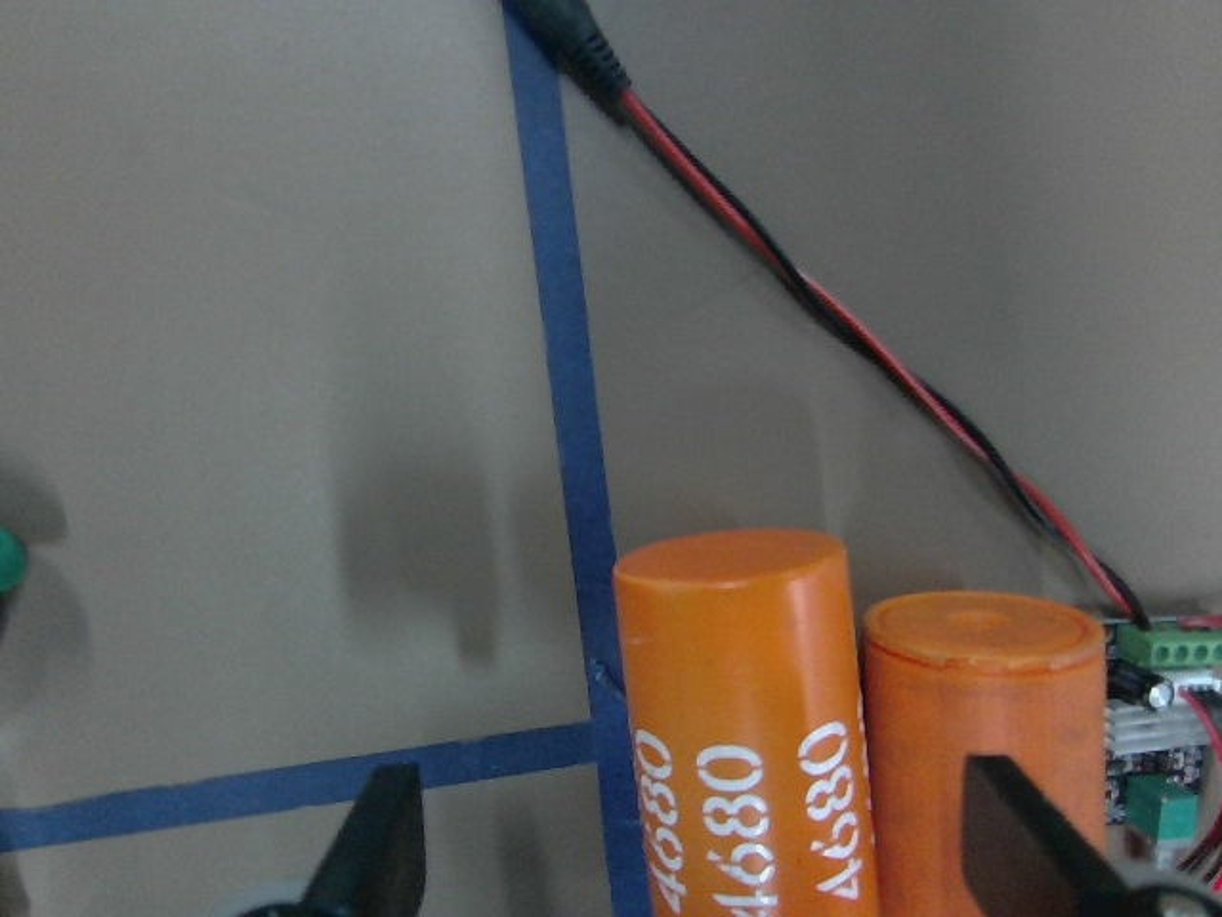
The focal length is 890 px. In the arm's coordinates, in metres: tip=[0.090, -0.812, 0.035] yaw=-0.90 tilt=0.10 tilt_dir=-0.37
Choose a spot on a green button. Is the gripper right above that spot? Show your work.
Green button: at (14, 562)
Where the gripper would land: (684, 779)
Error right in the picture ≈ -0.133 m
Error up in the picture ≈ 0.038 m
Picture right, in the arm's axes = (cos(yaw), sin(yaw)) = (cos(-0.90), sin(-0.90)) = (0.622, -0.783)
Picture up, in the arm's axes = (-sin(yaw), cos(yaw)) = (0.783, 0.622)
Move = error right · picture right + error up · picture up = -0.133 · (0.622, -0.783) + 0.038 · (0.783, 0.622) = (-0.053, 0.128) m
Goal = tip + move = (0.090, -0.812) + (-0.053, 0.128) = (0.037, -0.684) m
Distance to move = √((-0.053)² + 0.128²) = 0.139 m
Lined up (within 0.02 m)? 0.139 ≥ 0.02, so no
